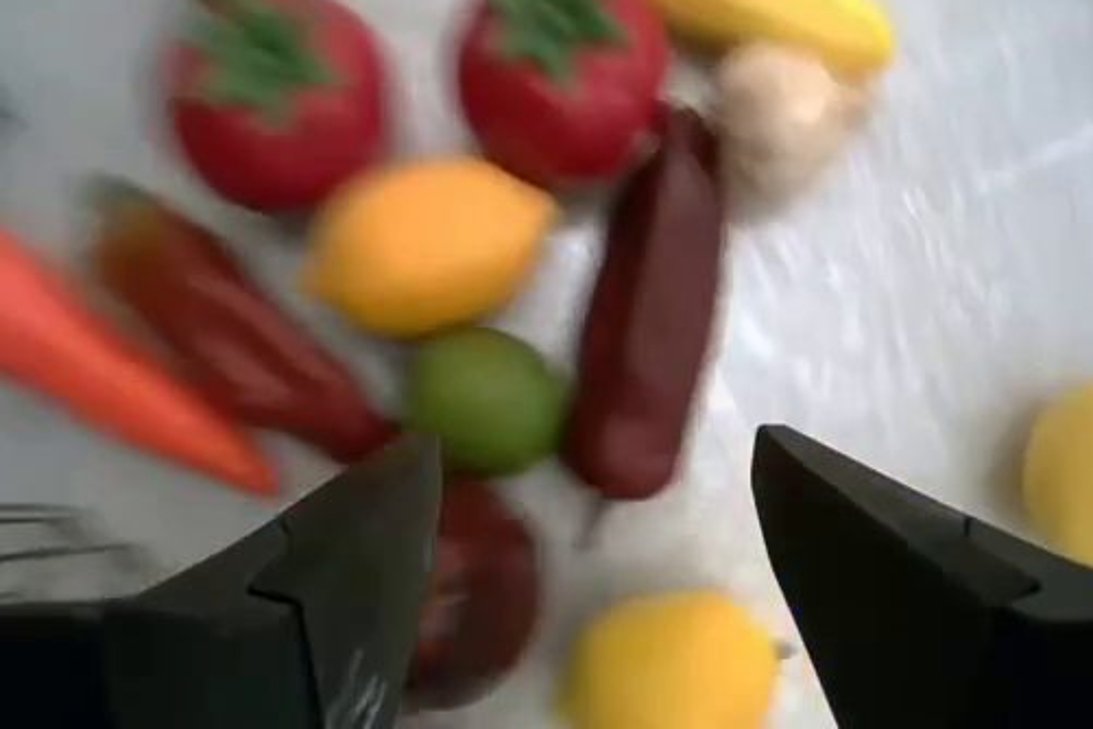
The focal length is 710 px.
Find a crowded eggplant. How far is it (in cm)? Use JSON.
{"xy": [651, 308], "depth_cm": 21.4}
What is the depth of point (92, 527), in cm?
24.3
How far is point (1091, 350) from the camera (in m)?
0.249
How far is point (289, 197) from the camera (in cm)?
21.0
